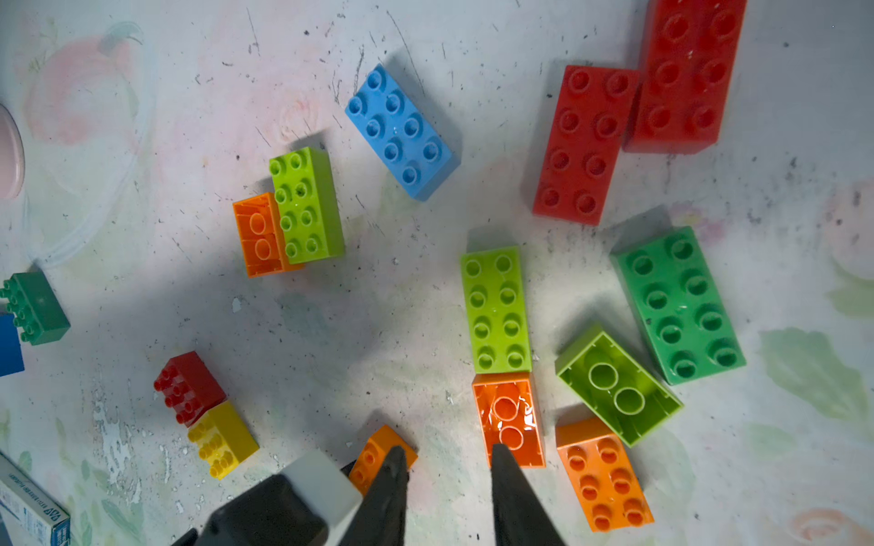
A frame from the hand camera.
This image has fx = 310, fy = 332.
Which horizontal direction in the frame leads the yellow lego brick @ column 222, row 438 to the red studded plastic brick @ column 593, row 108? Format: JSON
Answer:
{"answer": "right"}
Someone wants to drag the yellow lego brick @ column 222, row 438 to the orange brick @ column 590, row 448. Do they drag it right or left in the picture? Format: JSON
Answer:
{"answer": "right"}
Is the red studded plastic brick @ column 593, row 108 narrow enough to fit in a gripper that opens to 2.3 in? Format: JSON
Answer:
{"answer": true}
